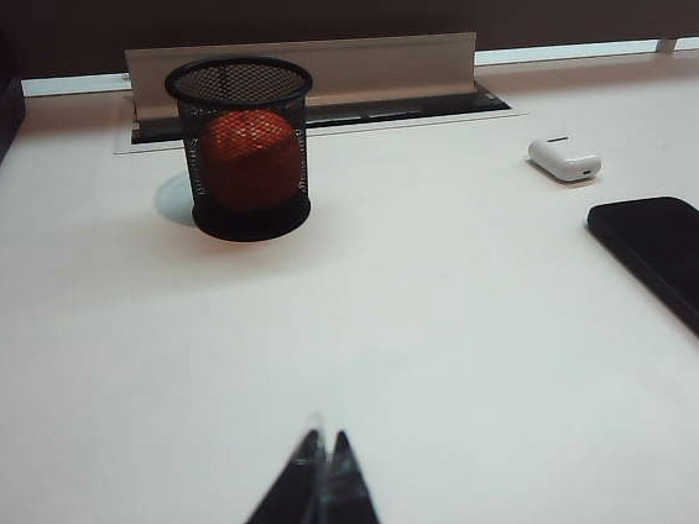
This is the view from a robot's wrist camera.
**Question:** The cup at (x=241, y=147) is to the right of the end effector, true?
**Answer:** no

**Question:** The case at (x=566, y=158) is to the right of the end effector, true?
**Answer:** yes

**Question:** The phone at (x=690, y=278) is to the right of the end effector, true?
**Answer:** yes

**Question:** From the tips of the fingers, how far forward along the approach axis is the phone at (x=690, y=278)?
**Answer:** 21.8 cm

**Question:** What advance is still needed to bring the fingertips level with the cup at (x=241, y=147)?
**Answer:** 26.2 cm

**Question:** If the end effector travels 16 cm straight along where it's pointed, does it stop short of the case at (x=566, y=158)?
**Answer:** yes

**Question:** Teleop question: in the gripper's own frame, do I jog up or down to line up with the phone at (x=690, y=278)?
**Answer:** down

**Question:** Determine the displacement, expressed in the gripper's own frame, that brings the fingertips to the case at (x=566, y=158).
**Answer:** 15.6 cm right, 9.0 cm down, 36.0 cm forward

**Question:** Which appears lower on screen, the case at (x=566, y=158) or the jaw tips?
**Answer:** the jaw tips

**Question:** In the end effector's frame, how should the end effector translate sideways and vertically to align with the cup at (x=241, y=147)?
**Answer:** 7.8 cm left, 4.5 cm down

